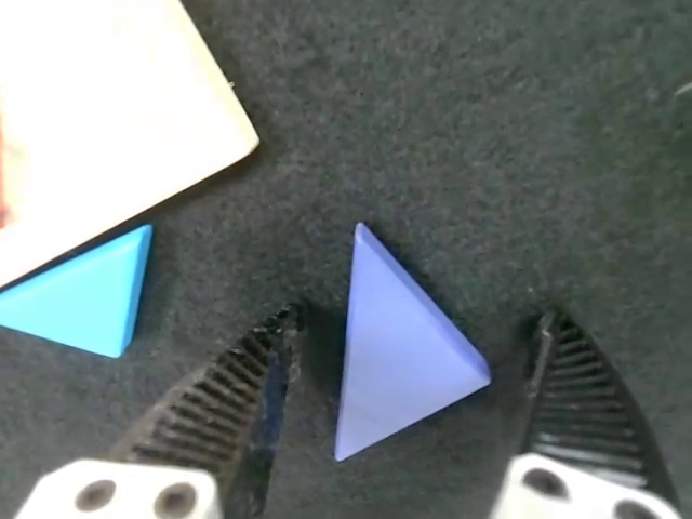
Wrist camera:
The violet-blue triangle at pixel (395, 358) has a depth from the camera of 4.6 inches.
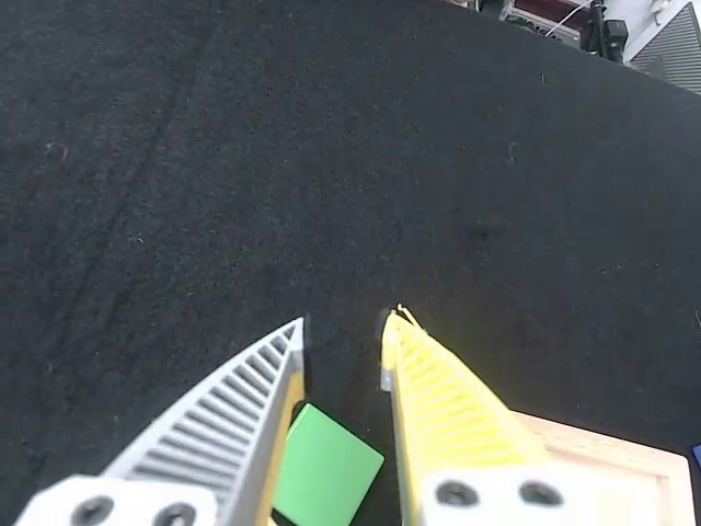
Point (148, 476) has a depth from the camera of 3.2 inches.
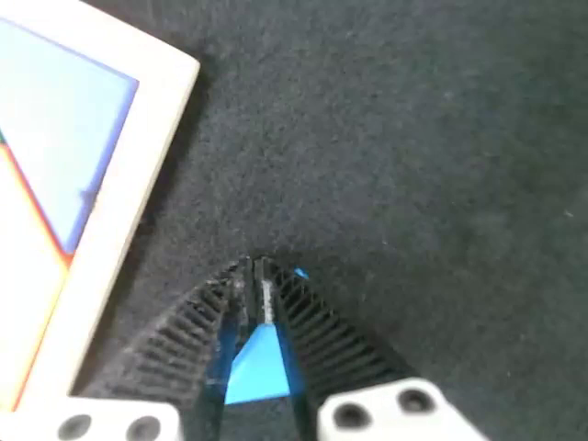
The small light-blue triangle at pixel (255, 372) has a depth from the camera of 5.0 inches.
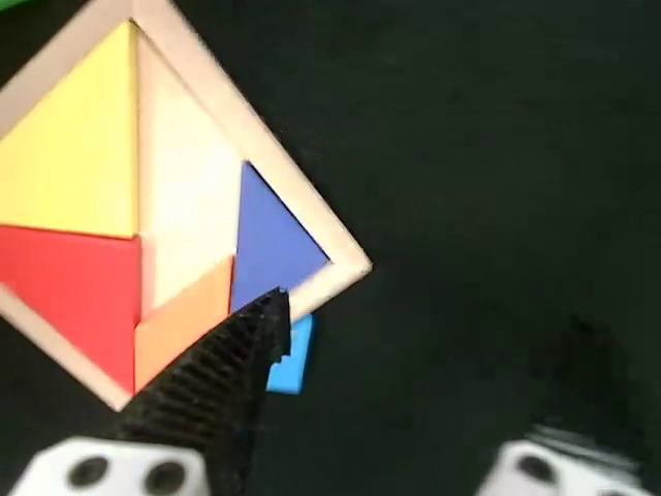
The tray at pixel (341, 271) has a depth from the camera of 7.1 inches.
